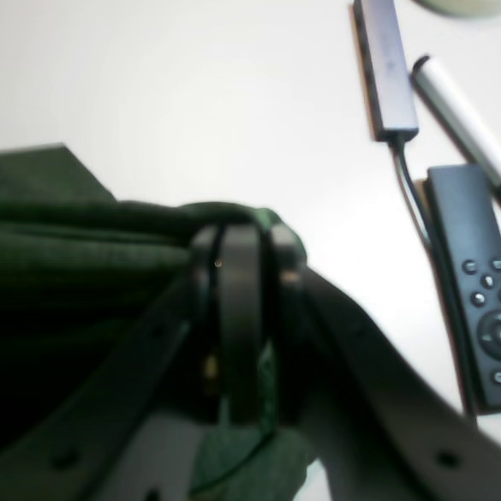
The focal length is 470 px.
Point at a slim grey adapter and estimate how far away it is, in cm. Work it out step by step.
Position in the image: (384, 63)
Edges: (362, 69), (405, 62)
Span in pixels = √((405 − 362)² + (69 − 62)²) = 44 px
Actual span ≈ 3.0 cm
Distance from the camera = focal length × actual span / span in pixels = 470 × 3.0 / 44 = 32.0 cm
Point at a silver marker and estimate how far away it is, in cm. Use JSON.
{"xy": [477, 146], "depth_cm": 31.2}
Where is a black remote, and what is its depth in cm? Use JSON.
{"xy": [485, 286], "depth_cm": 28.4}
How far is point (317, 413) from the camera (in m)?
0.089
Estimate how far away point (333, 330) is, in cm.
8.3
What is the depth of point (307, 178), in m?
0.301
